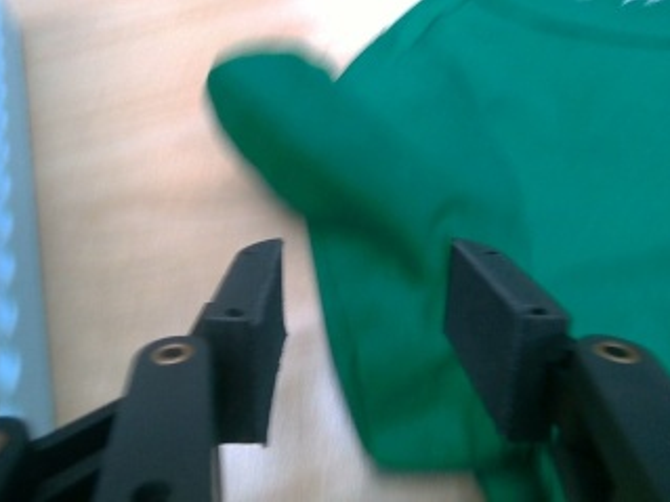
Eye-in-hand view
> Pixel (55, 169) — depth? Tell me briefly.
Pixel (55, 169) has a depth from the camera of 16.4cm.
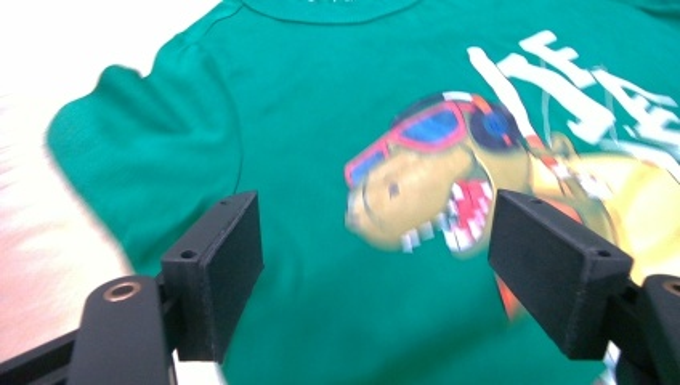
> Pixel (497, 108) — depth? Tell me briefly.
Pixel (497, 108) has a depth from the camera of 19.3cm.
